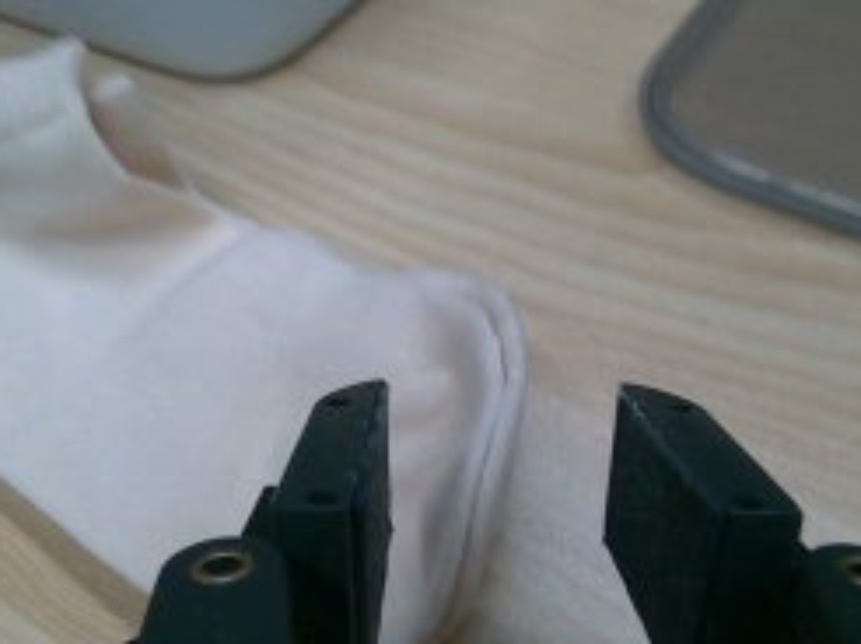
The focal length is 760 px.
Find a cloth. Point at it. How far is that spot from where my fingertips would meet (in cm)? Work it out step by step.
Where the fingertips would meet: pixel (499, 463), depth: about 11.2 cm
Cloth: pixel (117, 334), depth: about 16.1 cm
Forward = object depth - fingertip depth = 16.1 - 11.2 = 4.9 cm
Right of the fingertips: about -7.7 cm
Down from the fingertips: about -2.5 cm
Distance = sqrt(forward^2 + right^2 + down^2) = sqrt(4.9^2 + (-7.7)^2 + (-2.5)^2) = 9.5 cm
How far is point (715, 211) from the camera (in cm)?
18.7
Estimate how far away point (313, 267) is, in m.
0.164
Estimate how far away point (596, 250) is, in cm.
18.1
